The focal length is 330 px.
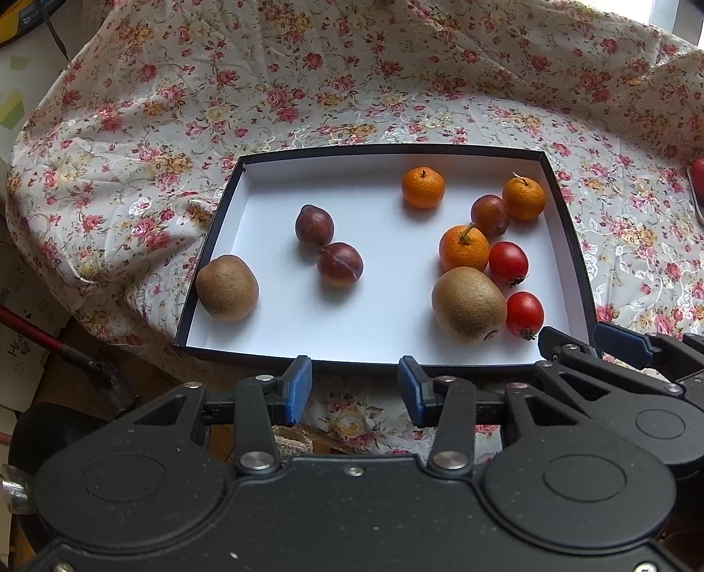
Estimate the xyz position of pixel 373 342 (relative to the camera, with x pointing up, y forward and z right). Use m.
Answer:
(-0.044, 0.253, 0.014)

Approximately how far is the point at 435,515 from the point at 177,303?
1.056 feet

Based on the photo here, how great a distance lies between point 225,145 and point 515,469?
0.46 meters

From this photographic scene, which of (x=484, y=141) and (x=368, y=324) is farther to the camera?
(x=484, y=141)

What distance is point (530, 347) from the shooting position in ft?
0.76

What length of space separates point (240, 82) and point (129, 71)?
0.531 feet

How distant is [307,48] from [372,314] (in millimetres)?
378

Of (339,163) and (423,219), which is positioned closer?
(423,219)

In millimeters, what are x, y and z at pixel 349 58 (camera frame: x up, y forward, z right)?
(327, 390, -9)

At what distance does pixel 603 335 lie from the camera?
16.5cm

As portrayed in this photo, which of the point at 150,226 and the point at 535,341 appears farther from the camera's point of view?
the point at 150,226

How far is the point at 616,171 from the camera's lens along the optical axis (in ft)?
1.00

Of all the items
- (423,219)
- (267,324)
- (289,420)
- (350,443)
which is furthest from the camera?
(423,219)

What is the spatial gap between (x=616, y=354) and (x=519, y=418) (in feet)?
0.46

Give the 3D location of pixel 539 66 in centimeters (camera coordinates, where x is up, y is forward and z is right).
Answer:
(32.3, 34.4, 27.0)

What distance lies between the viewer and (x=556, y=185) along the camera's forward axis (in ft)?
0.84

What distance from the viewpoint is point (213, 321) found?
281mm

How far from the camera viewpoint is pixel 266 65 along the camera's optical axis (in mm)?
368

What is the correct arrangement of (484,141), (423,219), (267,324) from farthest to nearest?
(484,141) > (423,219) > (267,324)

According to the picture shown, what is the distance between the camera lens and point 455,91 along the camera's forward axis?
16.31 inches

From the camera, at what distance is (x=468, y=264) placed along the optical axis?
0.25m

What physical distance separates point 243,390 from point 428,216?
255 mm

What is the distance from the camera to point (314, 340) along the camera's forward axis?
0.858 ft
